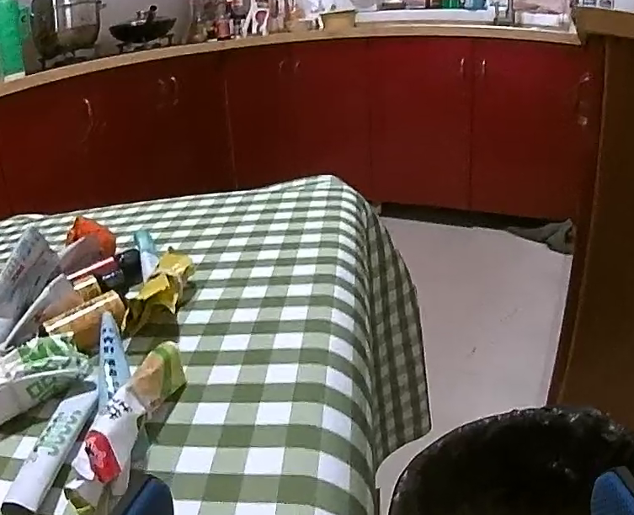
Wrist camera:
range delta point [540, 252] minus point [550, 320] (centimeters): 40
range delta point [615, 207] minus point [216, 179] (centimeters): -153
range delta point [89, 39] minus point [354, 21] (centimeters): -50
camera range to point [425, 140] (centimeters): 186
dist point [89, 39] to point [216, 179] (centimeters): 82
